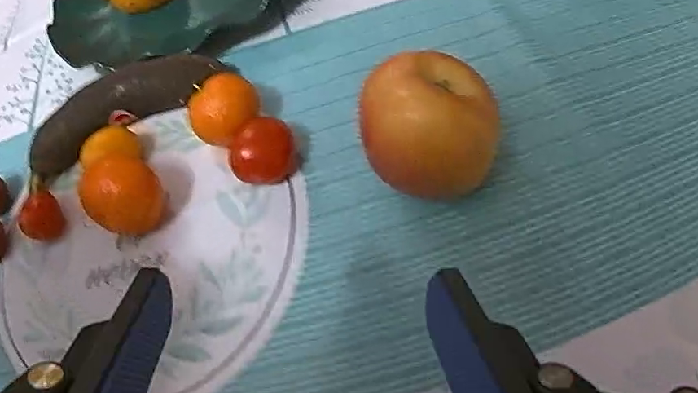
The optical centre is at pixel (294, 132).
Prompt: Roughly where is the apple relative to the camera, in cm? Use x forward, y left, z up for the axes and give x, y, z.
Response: (18.5, -5.0, 1.2)

